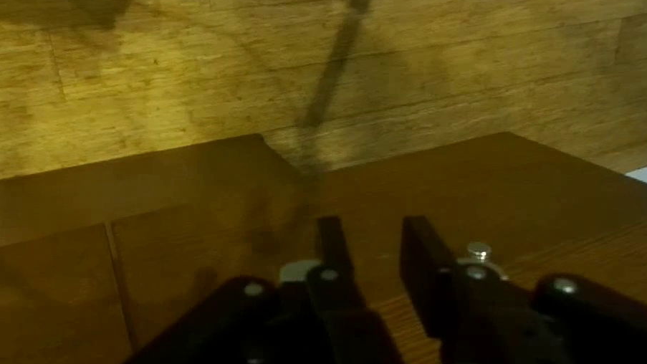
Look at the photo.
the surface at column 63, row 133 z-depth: 104.5 centimeters
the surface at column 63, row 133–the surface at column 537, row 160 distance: 93.3 centimeters
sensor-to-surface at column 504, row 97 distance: 158.5 centimeters
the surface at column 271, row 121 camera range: 126.3 centimeters
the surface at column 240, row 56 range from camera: 116.7 centimeters
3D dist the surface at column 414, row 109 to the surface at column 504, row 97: 31.4 centimeters
